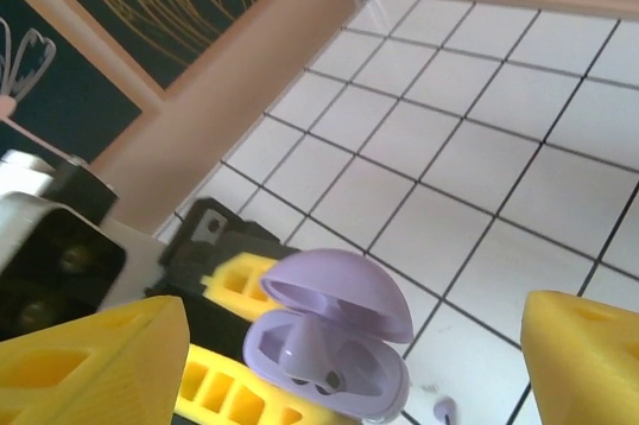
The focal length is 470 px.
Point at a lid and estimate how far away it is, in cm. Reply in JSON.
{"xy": [339, 285], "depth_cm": 12.8}
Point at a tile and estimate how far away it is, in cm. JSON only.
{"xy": [611, 122], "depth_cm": 48.3}
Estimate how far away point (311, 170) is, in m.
0.62
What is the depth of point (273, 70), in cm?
80.7
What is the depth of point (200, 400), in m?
0.14
